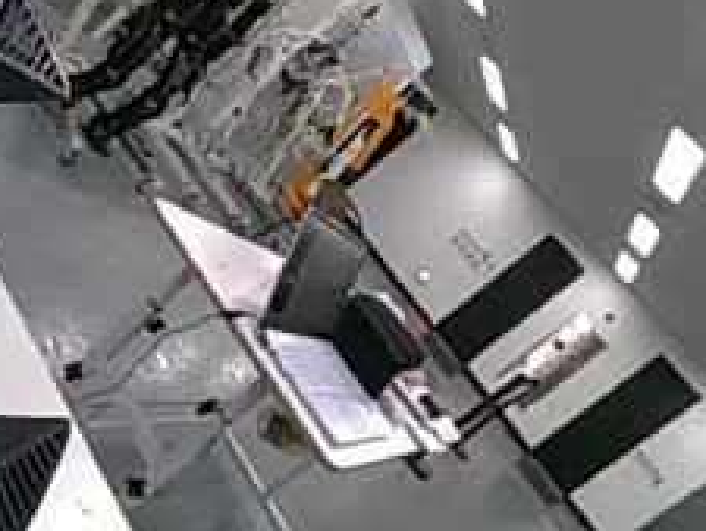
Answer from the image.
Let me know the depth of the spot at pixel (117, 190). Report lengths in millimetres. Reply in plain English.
The camera sees the spot at pixel (117, 190) at a depth of 3342 mm.

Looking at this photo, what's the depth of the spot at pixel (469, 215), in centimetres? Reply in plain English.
The spot at pixel (469, 215) lies at roughly 776.2 cm from the camera.

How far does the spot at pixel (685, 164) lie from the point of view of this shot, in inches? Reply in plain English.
The camera sees the spot at pixel (685, 164) at a depth of 191.0 in.

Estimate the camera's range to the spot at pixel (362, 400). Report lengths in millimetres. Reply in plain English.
The spot at pixel (362, 400) sits 1406 mm from the camera.

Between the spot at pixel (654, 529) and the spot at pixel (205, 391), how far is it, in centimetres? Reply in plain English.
The spot at pixel (205, 391) and the spot at pixel (654, 529) are 714.4 cm apart.

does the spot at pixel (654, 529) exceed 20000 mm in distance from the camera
no

